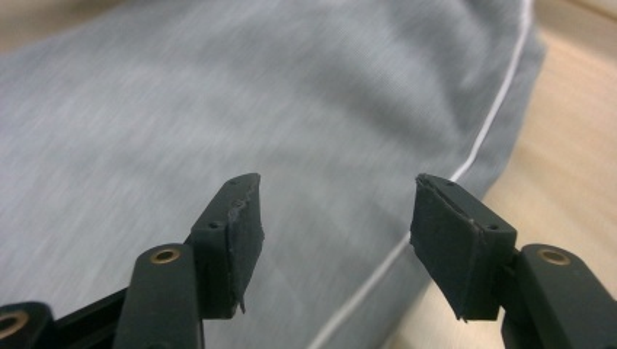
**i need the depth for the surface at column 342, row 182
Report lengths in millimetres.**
The depth is 141 mm.

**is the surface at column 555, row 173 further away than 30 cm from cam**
no

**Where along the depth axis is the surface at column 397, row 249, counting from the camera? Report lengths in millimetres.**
I'd estimate 127 mm.

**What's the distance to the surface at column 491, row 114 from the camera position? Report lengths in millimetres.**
Somewhere near 158 mm.

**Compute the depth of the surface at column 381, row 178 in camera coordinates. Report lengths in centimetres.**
Close to 14.2 cm.

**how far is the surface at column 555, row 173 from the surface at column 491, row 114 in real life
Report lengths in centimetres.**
Roughly 3.9 cm.

